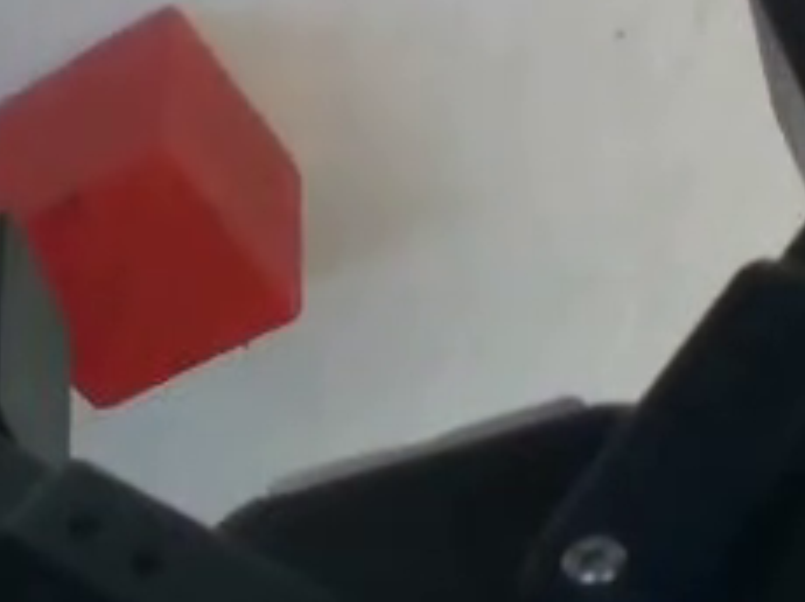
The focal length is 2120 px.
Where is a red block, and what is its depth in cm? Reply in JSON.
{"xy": [148, 187], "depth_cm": 38.7}
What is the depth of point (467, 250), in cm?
45.7
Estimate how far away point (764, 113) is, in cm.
42.9
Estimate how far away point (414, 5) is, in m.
0.418
